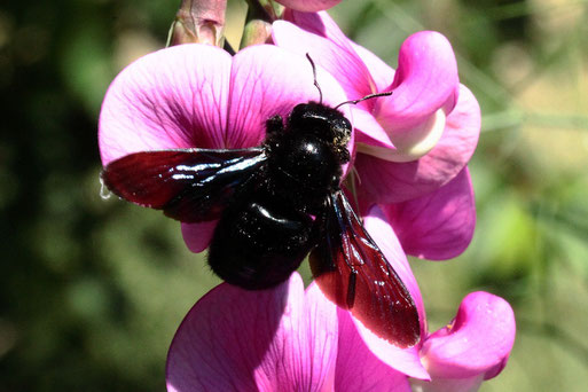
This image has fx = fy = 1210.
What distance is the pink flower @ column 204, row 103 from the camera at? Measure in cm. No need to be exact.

13 cm.

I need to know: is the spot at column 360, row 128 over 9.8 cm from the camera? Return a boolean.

True

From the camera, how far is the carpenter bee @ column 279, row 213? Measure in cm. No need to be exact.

13 cm.

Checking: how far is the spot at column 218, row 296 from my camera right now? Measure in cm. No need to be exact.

14 cm.

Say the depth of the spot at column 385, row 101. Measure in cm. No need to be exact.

14 cm.

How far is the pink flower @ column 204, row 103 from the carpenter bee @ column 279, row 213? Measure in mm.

15 mm.

